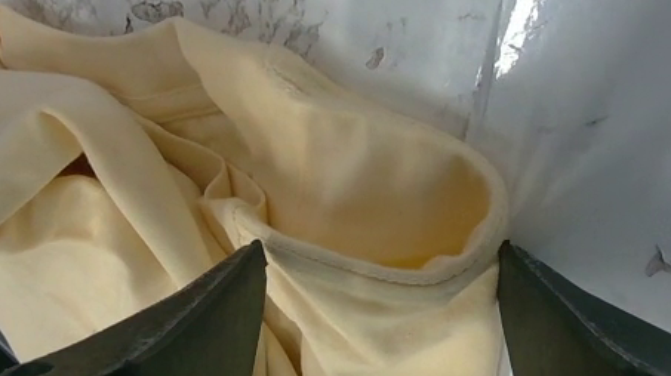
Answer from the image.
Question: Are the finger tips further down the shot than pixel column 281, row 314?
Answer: No

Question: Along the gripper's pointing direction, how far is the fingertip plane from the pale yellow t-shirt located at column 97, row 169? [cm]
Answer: 2.0 centimetres

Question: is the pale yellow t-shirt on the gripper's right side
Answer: No

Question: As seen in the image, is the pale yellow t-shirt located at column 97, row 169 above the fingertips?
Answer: Yes

